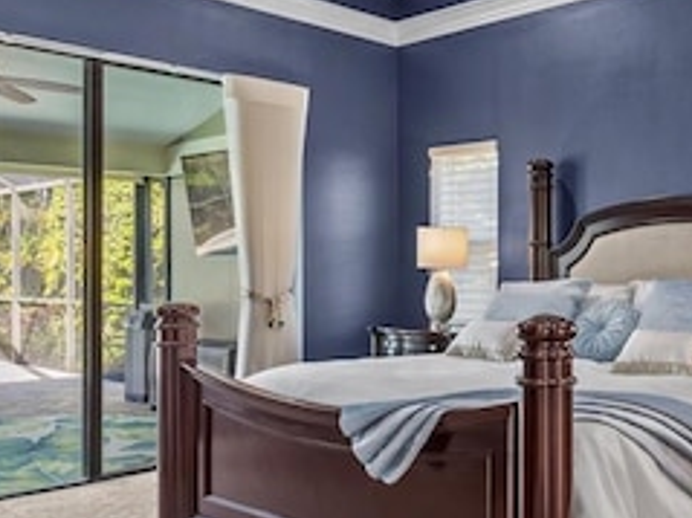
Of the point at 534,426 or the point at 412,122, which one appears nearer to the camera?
the point at 534,426

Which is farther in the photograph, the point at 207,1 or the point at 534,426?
the point at 207,1

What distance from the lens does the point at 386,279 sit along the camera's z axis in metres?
6.56

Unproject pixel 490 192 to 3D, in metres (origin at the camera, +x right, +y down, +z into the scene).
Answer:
(0.97, -0.45, 5.93)

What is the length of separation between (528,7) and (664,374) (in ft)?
9.64

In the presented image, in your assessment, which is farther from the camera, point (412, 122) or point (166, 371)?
point (412, 122)

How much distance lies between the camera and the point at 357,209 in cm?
640

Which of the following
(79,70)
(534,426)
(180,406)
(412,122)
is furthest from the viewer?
(412,122)

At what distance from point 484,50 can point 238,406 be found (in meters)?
3.31

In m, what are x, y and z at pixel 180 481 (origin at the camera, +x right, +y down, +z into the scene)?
(-0.61, 0.88, 3.85)

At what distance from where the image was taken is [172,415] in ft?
12.6

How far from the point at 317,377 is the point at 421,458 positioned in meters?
0.94

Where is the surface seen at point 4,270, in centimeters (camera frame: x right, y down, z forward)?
(-173, 6, 538)

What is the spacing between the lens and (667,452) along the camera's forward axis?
8.52 feet

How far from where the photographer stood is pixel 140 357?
5.69 meters

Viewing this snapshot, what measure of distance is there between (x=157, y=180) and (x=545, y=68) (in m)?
2.42

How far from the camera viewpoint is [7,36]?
5.10 metres

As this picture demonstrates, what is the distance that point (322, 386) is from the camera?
345 cm

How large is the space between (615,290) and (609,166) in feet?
3.21

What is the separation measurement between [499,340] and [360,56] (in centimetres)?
287

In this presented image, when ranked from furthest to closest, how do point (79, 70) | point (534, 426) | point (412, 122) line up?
point (412, 122) > point (79, 70) > point (534, 426)

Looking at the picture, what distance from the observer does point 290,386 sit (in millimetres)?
3553

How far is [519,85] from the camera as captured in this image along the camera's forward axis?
564cm
